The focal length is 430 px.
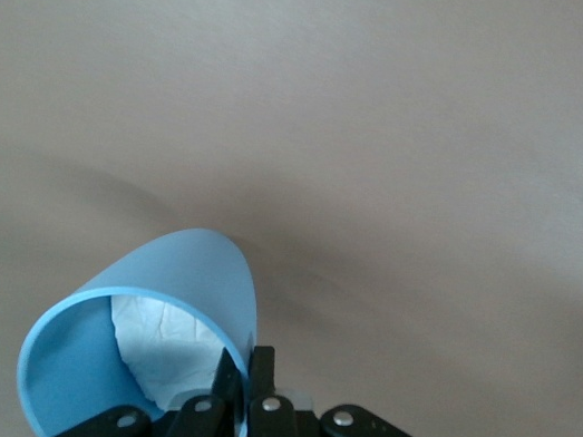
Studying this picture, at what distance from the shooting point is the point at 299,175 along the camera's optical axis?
0.283 metres

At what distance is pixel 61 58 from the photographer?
0.251m

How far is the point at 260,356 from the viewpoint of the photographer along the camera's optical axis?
153 millimetres

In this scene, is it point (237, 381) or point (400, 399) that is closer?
point (237, 381)

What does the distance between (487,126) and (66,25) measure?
26.8 centimetres

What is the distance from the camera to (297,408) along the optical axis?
0.413 ft

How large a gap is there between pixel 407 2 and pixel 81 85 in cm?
20.4

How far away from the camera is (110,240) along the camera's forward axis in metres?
0.285

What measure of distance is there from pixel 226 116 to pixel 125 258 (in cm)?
13.0

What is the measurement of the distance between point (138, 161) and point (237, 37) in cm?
9.9

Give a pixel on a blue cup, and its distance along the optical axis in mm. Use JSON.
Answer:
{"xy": [182, 282], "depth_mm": 143}

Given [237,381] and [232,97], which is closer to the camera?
[237,381]

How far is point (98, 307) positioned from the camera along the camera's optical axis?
18.8 centimetres

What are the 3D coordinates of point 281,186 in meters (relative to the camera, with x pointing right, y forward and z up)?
(-0.007, 0.284, 0.021)

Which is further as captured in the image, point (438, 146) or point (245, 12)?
point (438, 146)

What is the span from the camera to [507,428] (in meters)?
0.352

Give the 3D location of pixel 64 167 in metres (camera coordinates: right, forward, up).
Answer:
(-0.146, 0.269, 0.033)

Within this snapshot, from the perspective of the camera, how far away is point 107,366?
185 mm
